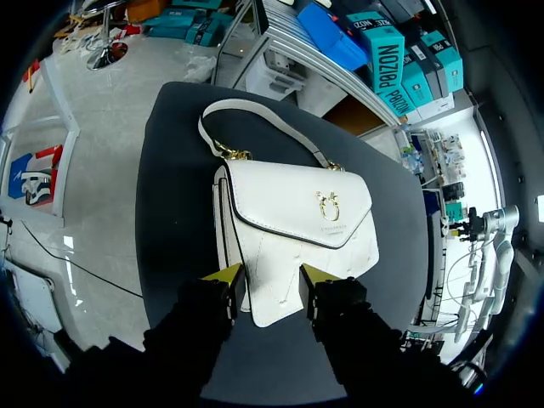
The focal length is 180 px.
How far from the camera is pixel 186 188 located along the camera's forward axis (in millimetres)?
159

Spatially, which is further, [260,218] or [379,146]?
[379,146]

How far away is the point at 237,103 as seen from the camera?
19.9 centimetres

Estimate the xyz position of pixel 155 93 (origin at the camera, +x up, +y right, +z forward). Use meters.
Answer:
(0.640, -0.680, 0.741)

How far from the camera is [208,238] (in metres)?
0.162

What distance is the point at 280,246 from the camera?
13.8 centimetres

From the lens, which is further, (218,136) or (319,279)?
(218,136)

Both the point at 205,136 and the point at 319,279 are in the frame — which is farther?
the point at 205,136

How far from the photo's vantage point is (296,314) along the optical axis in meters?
0.195

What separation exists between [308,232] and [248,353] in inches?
6.32

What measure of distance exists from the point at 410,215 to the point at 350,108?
3.017ft

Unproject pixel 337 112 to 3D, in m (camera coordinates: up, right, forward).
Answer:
(0.698, 0.514, 1.206)

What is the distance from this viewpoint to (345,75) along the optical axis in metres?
0.519

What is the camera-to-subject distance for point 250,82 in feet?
3.016

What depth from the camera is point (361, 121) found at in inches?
41.89

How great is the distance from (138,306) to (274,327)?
767mm

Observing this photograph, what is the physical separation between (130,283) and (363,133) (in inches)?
64.59
